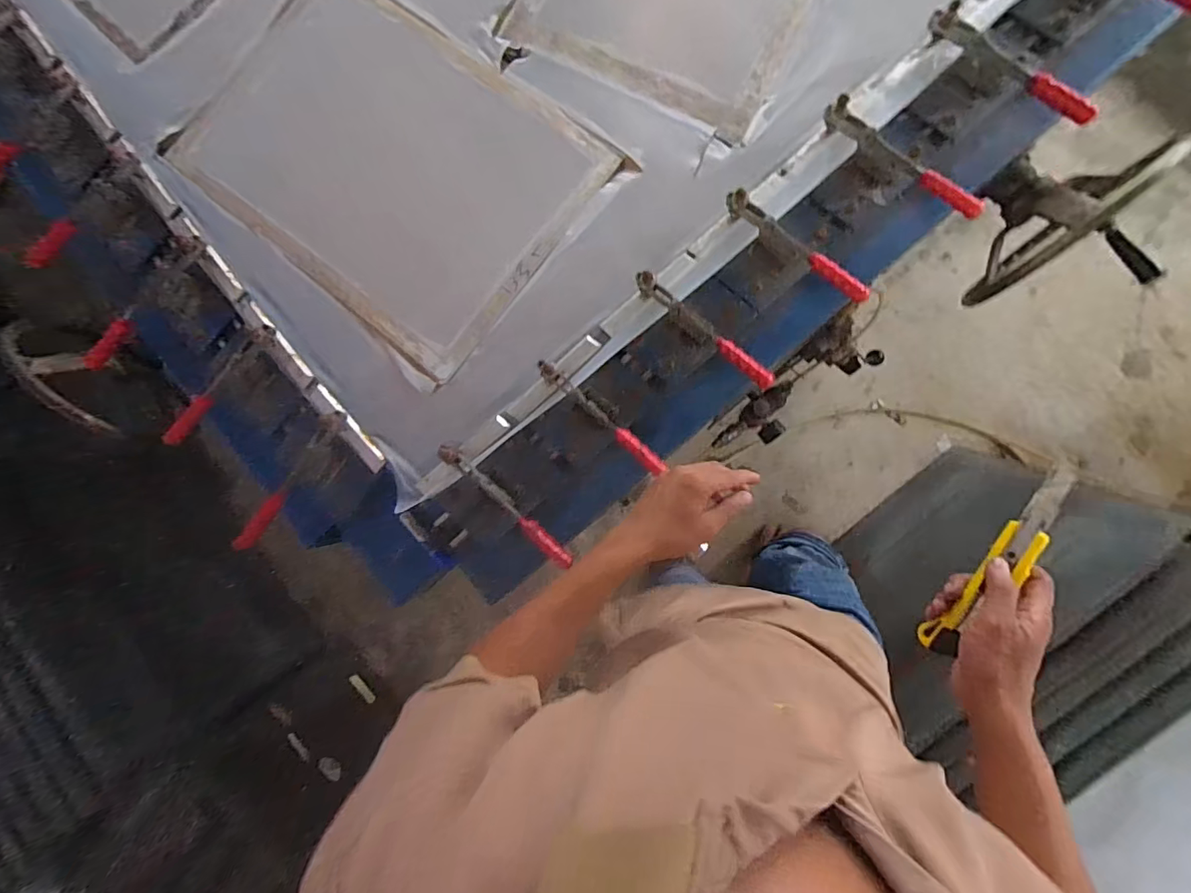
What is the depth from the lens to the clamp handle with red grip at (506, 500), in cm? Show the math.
Edges: (442, 446), (570, 566)
Physical size across the line of sight ≈ 22.4 cm
Size in pixels = √((570 − 442)² + (566 − 446)²) = 175 px
Focal length ≈ 500 px
Distance = focal length × physical size / size in pixels = 500 × 22.4 / 175 = 64.0 cm
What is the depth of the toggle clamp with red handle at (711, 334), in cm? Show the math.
Edges: (635, 276), (771, 387)
Physical size across the line of sight ≈ 21.9 cm
Size in pixels = √((771 − 635)² + (387 − 276)²) = 176 px
Distance = focal length × physical size / size in pixels = 500 × 21.9 / 176 = 62.2 cm
